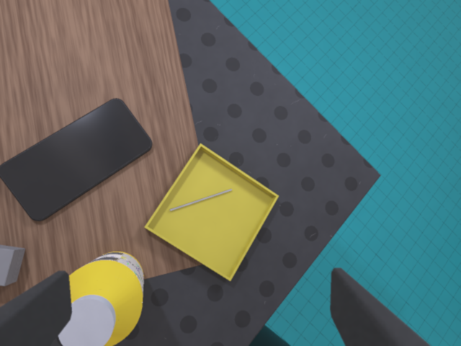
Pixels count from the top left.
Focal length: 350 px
- end effector tip to the phone distance: 326 millimeters
- end effector tip to the bottle distance: 124 millimeters
- end effector tip to the tray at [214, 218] distance: 309 millimeters
- end effector tip to the driver bit distance: 306 millimeters
- end effector tip to point [113, 175] distance: 320 millimeters
- end effector tip to point [63, 123] distance: 353 millimeters
- fingertip distance (point [69, 341]): 134 millimeters
